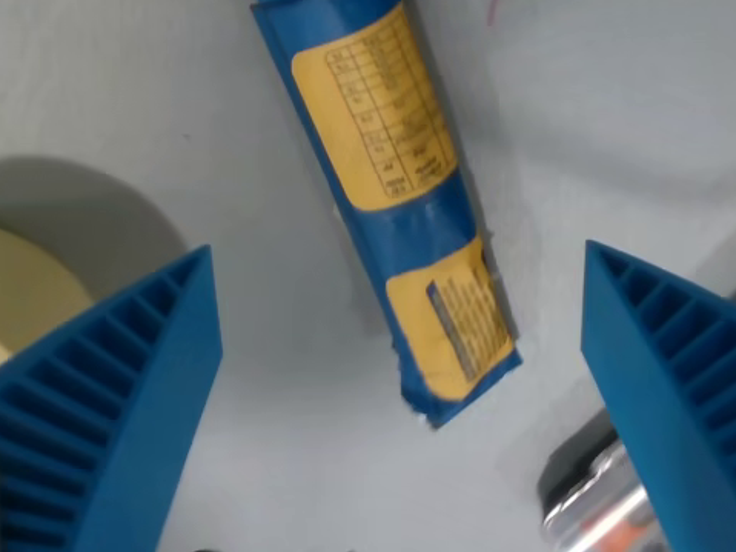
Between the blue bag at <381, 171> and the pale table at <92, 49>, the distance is 91 mm.
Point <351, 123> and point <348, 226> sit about 38 mm from each other.
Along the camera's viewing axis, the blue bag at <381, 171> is 254 mm out.
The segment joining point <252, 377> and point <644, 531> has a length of 146 mm.
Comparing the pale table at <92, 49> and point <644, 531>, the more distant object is point <644, 531>.
